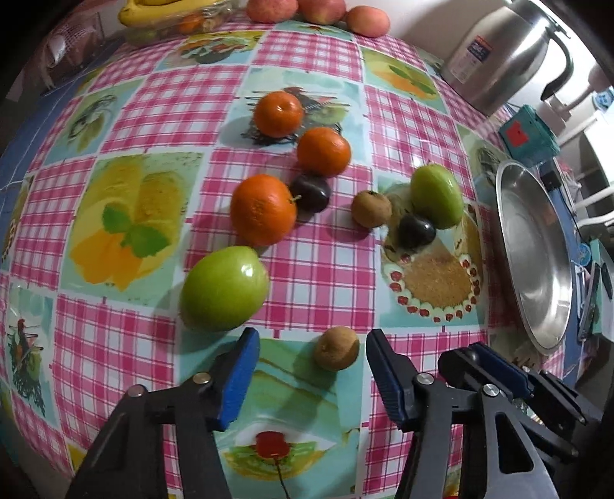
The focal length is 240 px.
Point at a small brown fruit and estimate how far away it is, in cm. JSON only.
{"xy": [336, 348], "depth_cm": 11.9}
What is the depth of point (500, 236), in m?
0.156
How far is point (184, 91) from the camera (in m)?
0.151
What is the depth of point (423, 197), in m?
0.146
